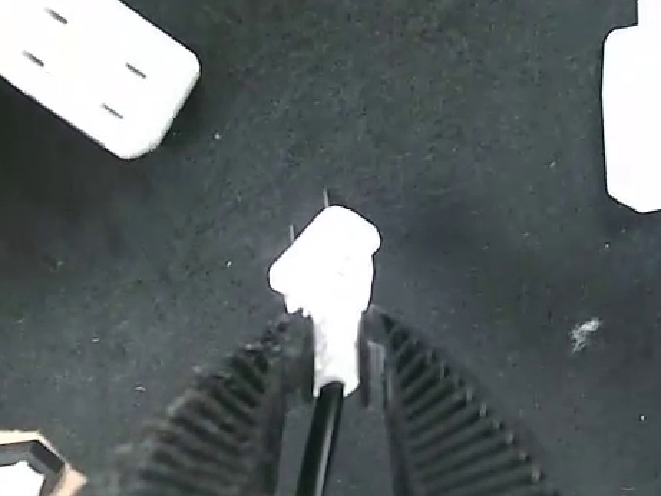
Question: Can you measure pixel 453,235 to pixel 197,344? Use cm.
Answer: 8.7 centimeters.

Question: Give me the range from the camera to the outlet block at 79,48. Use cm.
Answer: 16.3 centimeters.

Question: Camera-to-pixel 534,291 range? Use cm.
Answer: 20.3 centimeters.

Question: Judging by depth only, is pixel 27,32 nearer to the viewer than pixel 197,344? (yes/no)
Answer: Yes.

